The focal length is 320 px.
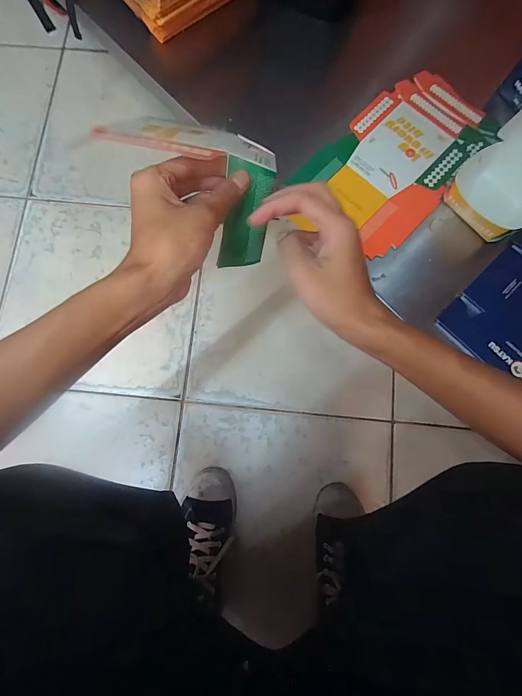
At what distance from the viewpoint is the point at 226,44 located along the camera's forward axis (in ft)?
1.94

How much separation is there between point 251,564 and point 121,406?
491 millimetres

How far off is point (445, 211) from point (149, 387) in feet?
1.93

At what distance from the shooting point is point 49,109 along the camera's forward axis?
0.73 meters

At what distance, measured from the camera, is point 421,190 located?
1.609ft

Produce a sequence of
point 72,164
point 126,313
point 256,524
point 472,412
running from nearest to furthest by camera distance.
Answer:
point 126,313, point 472,412, point 256,524, point 72,164

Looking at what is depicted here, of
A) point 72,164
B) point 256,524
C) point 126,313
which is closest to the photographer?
point 126,313

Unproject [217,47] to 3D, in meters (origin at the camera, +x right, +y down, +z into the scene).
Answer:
(-0.081, -0.559, 0.591)

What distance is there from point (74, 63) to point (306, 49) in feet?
1.79

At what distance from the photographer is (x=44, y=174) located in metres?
0.69

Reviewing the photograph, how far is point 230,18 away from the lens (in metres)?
0.57

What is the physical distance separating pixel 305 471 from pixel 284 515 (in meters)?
0.09

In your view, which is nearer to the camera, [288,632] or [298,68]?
[298,68]

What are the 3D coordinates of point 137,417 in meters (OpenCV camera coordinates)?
(-0.234, 0.132, 0.606)

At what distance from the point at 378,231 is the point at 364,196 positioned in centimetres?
6.2

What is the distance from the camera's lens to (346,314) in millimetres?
256

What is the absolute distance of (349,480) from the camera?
58.9 cm

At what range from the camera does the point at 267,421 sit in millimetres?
610

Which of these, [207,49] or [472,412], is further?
[207,49]

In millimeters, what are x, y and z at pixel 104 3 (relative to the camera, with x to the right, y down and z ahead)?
(-304, -666, 615)

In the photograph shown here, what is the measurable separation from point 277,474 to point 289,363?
206 millimetres

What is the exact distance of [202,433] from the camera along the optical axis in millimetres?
609
